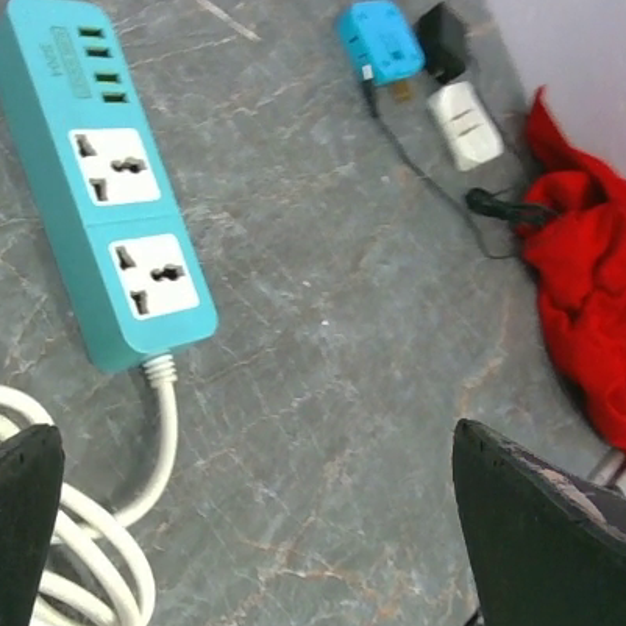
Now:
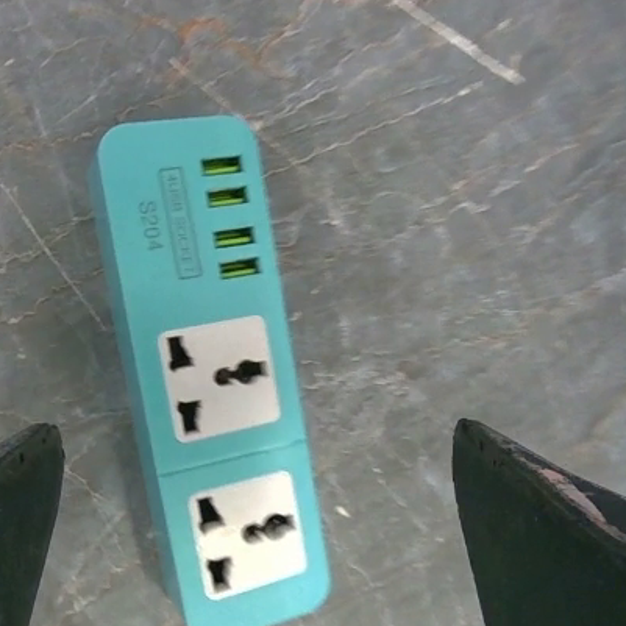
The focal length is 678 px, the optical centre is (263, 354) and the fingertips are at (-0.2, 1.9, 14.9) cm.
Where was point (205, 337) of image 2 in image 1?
[101, 138]
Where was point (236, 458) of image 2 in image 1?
[136, 220]
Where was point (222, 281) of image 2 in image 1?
[105, 103]
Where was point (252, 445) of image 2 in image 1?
[146, 213]
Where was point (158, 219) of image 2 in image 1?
[55, 57]
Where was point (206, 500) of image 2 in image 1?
[121, 247]
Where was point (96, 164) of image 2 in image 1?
[5, 21]
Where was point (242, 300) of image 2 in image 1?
[121, 117]
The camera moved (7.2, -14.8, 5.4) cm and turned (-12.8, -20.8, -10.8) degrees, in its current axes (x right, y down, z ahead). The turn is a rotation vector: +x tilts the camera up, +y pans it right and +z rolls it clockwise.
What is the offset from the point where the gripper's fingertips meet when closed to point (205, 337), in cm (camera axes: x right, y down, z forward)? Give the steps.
In image 1: (101, 138)
Lens distortion: small
Corrected for the turn = (101, 138) rotated by (12.8, 20.8, 10.8) degrees = (409, -48)
Disparity in y = -48 − 337 = -385 px
Pixels from centre = -48 − 354 = -402 px
Depth = (focal length × move down − pixels from centre × move ahead) ÷ disparity = (678 × (-14.8) − (-402) × 5.4) ÷ (-385) = (-10034.4 − (-2170.8)) ÷ (-385) = -7863.6 ÷ (-385) = 20.4 cm
Right of the camera = (x − centre x) × depth ÷ focal length = (205 − 263) × 20.4 ÷ 678 = -1.7 cm
Down from the camera = (y − centre y) × depth ÷ focal length = (337 − 354) × 20.4 ÷ 678 = -0.5 cm
From the fingertips = (right, down, depth) − fingertips = (-1.7, -0.5, 20.4) − (-0.2, 1.9, 14.9) = (-1.5, -2.4, 5.5) cm
Would closing now pinch that exact spot? no
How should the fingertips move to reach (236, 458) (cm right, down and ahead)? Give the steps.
In image 1: (136, 220)
Lens distortion: small
Corrected for the turn = (136, 220) rotated by (12.8, 20.8, 10.8) degrees = (430, 51)
Disparity in y = 51 − 458 = -407 px
Pixels from centre = 51 − 354 = -303 px
Depth = (focal length × move down − pixels from centre × move ahead) ÷ disparity = (678 × (-14.8) − (-303) × 5.4) ÷ (-407) = (-10034.4 − (-1636.2)) ÷ (-407) = -8398.2 ÷ (-407) = 20.6 cm
Right of the camera = (x − centre x) × depth ÷ focal length = (236 − 263) × 20.6 ÷ 678 = -0.8 cm
Down from the camera = (y − centre y) × depth ÷ focal length = (458 − 354) × 20.6 ÷ 678 = 3.2 cm
From the fingertips = (right, down, depth) − fingertips = (-0.8, 3.2, 20.6) − (-0.2, 1.9, 14.9) = (-0.6, 1.3, 5.7) cm
Would closing now pinch that exact spot? no
